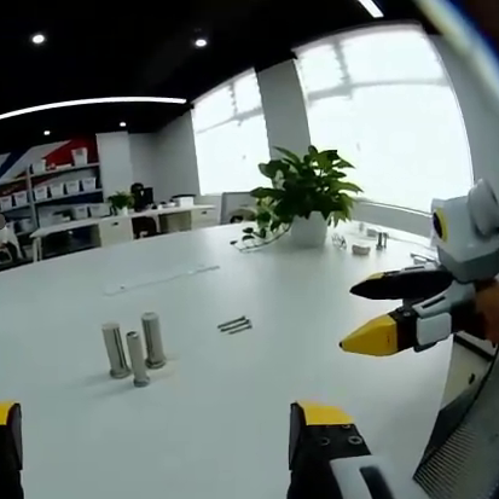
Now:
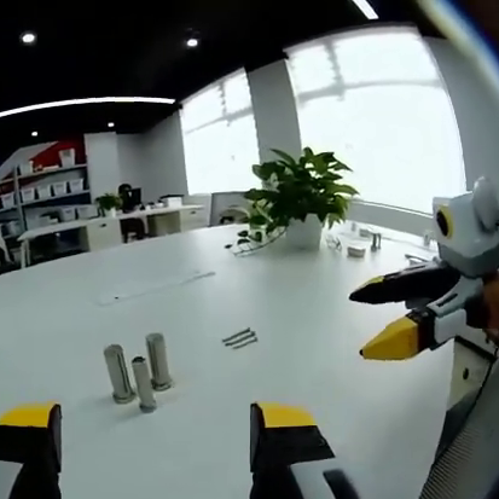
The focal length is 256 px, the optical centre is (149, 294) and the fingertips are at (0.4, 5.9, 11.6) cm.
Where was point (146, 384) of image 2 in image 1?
[139, 361]
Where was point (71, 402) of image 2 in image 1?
[70, 380]
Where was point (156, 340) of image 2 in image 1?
[151, 320]
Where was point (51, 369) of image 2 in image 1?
[54, 351]
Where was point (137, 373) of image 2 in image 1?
[131, 351]
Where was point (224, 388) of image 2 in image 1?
[216, 368]
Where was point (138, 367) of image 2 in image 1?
[131, 343]
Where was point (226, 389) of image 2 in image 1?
[218, 369]
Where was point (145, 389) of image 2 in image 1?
[138, 366]
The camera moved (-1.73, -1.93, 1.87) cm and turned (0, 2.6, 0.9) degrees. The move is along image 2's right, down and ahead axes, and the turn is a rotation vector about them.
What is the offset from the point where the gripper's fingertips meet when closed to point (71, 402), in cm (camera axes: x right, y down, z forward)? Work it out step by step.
Same point in image 1: (70, 380)
Lens distortion: too large to triangulate
Depth ≈ 26.8 cm
Right of the camera ≈ -8.9 cm
Down from the camera ≈ 12.6 cm
From the fingertips = (right, down, depth) - fingertips = (-8.9, 12.6, 26.8) - (0.4, 5.9, 11.6) = (-9.3, 6.7, 15.2) cm
Is that point where the fingertips would close? no
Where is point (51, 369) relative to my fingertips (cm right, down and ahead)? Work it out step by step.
Same point in image 1: (54, 351)
Lens distortion: too large to triangulate
Depth ≈ 33.4 cm
Right of the camera ≈ -13.9 cm
Down from the camera ≈ 10.7 cm
From the fingertips = (right, down, depth) - fingertips = (-13.9, 10.7, 33.4) - (0.4, 5.9, 11.6) = (-14.3, 4.8, 21.8) cm
Is that point where the fingertips would close? no
